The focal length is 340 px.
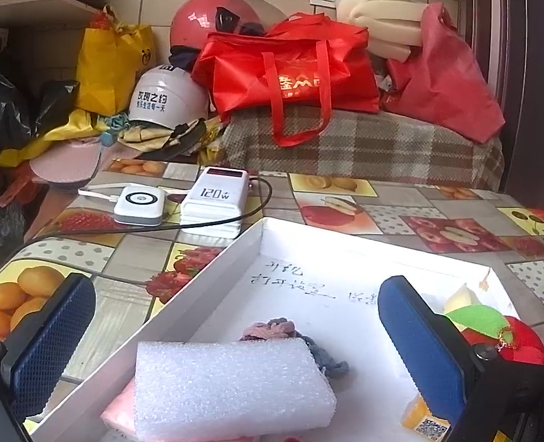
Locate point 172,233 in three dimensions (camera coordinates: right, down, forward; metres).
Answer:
(-0.109, 0.015, 0.366)

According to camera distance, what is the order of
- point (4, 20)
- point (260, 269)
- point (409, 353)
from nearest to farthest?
point (409, 353) < point (260, 269) < point (4, 20)

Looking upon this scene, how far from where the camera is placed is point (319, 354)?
21.0cm

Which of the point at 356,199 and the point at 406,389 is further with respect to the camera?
the point at 356,199

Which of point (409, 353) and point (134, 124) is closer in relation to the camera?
point (409, 353)

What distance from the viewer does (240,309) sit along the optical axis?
0.268m

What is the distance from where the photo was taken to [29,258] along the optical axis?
263mm

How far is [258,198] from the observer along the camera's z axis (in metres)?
0.511

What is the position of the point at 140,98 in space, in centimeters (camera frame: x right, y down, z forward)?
(-32.4, -30.0, 76.0)

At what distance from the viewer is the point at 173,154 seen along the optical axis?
0.730m

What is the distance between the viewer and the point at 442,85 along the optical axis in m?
0.693

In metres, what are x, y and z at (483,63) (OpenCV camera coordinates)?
(0.660, -0.448, 0.808)

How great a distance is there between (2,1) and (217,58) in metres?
0.510

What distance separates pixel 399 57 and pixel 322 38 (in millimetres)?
267

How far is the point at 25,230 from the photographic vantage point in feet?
2.402

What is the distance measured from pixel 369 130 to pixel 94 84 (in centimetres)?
66.9

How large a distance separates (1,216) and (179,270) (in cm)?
71.2

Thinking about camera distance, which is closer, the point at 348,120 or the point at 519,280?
the point at 519,280

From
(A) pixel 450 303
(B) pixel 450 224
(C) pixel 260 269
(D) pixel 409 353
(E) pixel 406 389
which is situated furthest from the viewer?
(B) pixel 450 224

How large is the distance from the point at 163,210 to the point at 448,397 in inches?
15.20

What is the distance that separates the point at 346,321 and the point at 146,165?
44.9 cm

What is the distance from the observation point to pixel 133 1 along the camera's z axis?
2.773 feet

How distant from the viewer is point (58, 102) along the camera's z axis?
27.20 inches
